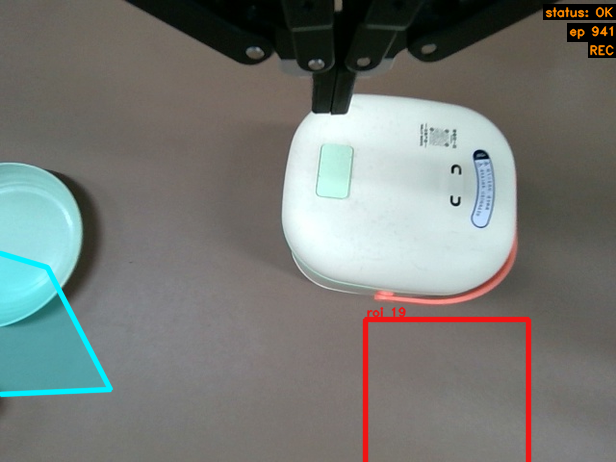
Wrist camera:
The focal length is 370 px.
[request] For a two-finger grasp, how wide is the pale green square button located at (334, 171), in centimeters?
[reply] 2.5 cm
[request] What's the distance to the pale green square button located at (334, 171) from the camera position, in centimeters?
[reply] 28.5 cm
